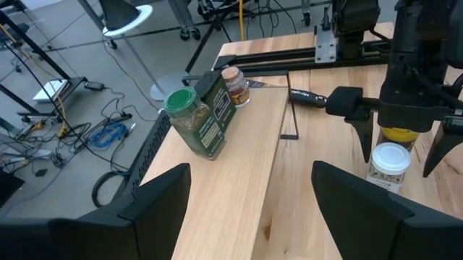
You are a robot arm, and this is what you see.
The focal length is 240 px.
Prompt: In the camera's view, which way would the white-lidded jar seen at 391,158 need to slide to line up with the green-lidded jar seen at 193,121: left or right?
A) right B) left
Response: B

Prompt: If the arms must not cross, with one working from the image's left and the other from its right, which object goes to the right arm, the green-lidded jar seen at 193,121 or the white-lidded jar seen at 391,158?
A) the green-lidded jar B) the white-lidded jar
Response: B

